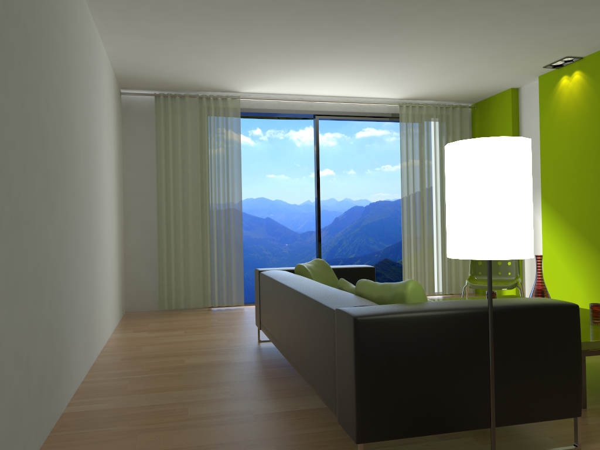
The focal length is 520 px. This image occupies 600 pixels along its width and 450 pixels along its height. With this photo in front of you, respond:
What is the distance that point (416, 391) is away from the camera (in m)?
2.00

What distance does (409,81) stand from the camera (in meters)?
6.03

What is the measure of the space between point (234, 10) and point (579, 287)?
14.2 ft

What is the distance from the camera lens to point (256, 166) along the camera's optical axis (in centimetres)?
1282

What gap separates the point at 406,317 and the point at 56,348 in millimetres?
1808

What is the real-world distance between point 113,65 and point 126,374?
3217 millimetres

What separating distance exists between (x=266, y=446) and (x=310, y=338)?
560 mm

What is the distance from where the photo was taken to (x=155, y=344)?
439 centimetres

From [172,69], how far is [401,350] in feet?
14.3

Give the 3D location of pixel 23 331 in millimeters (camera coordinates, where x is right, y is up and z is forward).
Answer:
(-1117, -431, 2096)

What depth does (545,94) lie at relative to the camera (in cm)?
582

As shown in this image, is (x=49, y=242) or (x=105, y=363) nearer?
(x=49, y=242)

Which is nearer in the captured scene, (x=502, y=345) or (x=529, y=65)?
(x=502, y=345)

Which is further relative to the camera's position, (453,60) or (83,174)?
(453,60)

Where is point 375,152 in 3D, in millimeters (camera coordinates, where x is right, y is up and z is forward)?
(1893, 1820, 12964)

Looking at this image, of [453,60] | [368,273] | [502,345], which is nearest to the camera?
[502,345]

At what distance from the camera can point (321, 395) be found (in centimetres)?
244

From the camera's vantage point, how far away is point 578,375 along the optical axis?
2171 millimetres

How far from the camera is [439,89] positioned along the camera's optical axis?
6.40 m

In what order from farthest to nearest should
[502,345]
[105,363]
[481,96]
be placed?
[481,96] > [105,363] > [502,345]

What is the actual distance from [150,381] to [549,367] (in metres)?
2.35

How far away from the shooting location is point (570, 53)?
515 cm

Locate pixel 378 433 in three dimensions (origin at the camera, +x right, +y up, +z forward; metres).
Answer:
(0.30, -0.79, 1.97)
